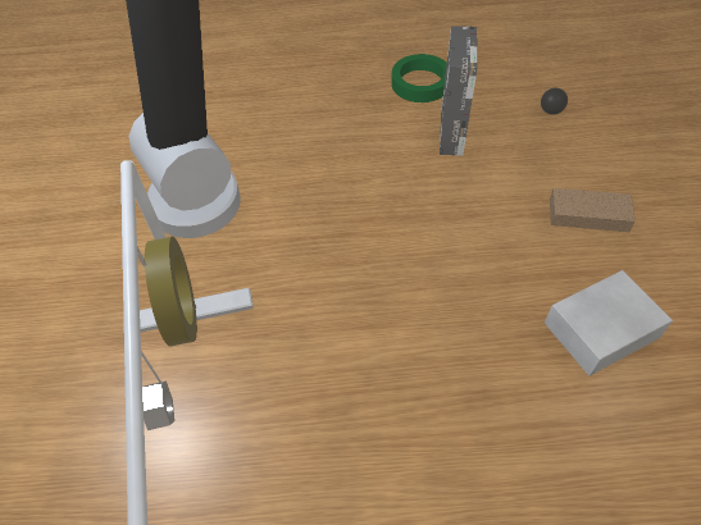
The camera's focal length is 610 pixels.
spatial distance the ball at (554, 101) to the nut at (156, 406): 78.6 cm
depth to the point at (619, 301): 75.6 cm
nearer of the ball at (554, 101) and the nut at (156, 406): the nut
the point at (526, 72) distance from lens: 110.0 cm
estimated 3D distance, the point at (228, 188) to the point at (214, 204): 3.5 cm
the point at (228, 188) observed depth: 90.3 cm
the point at (395, 243) camera range: 87.6 cm
range to the point at (214, 204): 88.5 cm
